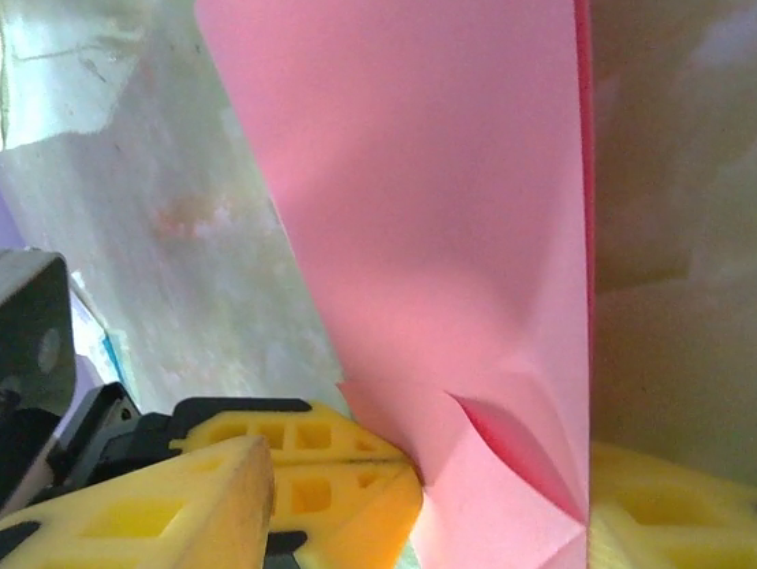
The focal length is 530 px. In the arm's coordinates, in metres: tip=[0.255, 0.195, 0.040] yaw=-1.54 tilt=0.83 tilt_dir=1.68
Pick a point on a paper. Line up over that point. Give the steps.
Paper: at (399, 58)
Going straight down, the gripper lands at: (487, 385)
Error right in the image ≈ -0.023 m
Error up in the image ≈ 0.062 m
Image right, in the arm's axes = (cos(yaw), sin(yaw)) = (cos(-1.54), sin(-1.54)) = (0.031, -1.000)
Image up, in the arm's axes = (-sin(yaw), cos(yaw)) = (1.000, 0.031)
Move = error right × image right + error up × image up = -0.023 × (0.031, -1.000) + 0.062 × (1.000, 0.031) = (0.061, 0.025) m
Goal = tip + move = (0.255, 0.195) + (0.061, 0.025) = (0.316, 0.220) m
Length of the move = √(0.061² + 0.025²) = 0.066 m
Lined up already (within 0.02 m)? 0.066 ≥ 0.02, so no
